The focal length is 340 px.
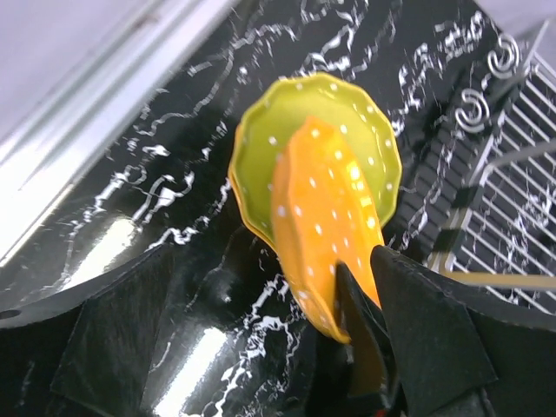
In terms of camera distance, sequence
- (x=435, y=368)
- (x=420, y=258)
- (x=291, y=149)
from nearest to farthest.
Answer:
(x=435, y=368)
(x=291, y=149)
(x=420, y=258)

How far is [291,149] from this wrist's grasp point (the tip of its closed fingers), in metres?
0.123

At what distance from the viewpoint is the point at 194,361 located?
1.113 feet

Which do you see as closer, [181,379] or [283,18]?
[181,379]

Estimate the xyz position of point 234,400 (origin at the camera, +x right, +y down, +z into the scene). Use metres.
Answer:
(-0.047, 0.196, 0.348)

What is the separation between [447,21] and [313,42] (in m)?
0.226

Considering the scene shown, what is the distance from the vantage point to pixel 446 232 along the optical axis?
14.37 inches

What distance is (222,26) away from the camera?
37.9 centimetres

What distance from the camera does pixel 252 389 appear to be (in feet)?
1.164

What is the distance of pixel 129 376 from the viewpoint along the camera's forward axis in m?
0.105

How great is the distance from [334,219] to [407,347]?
0.169m

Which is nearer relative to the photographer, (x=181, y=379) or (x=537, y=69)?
(x=181, y=379)

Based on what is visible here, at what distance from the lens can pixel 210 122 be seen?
36.4 cm

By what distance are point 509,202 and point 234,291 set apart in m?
0.420

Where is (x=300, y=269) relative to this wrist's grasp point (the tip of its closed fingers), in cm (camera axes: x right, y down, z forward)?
(1.6, 1.9, 7.2)

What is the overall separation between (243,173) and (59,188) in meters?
0.174

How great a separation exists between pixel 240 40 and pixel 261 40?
0.026m

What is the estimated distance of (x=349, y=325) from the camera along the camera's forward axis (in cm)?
23.3

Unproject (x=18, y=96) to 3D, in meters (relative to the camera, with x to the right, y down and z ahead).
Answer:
(-0.248, -0.109, 0.319)

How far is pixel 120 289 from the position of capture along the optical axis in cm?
9.8

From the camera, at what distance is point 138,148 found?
339mm

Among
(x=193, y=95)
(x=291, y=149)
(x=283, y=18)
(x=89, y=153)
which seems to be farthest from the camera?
(x=283, y=18)

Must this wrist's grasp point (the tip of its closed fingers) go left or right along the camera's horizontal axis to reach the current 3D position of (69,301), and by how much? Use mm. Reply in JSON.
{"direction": "left", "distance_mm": 51}

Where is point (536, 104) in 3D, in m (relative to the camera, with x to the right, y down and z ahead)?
(0.404, -0.168, 0.526)

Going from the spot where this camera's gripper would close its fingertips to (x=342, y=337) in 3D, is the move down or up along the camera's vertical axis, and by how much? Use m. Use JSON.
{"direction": "down", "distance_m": 0.067}

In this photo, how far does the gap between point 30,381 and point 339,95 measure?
361 millimetres
